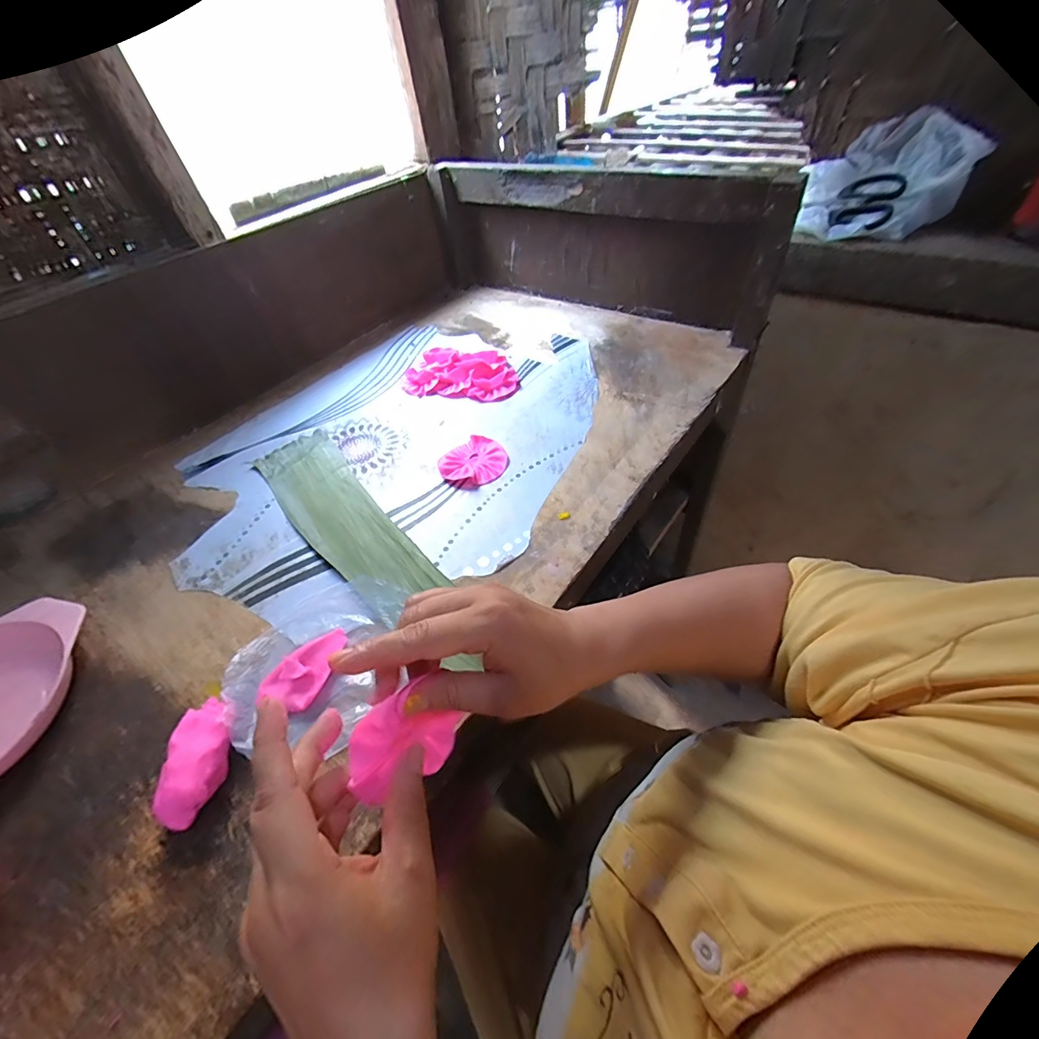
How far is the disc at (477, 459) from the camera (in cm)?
50.1
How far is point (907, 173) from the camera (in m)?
0.490
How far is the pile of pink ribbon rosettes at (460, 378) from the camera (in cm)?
62.1
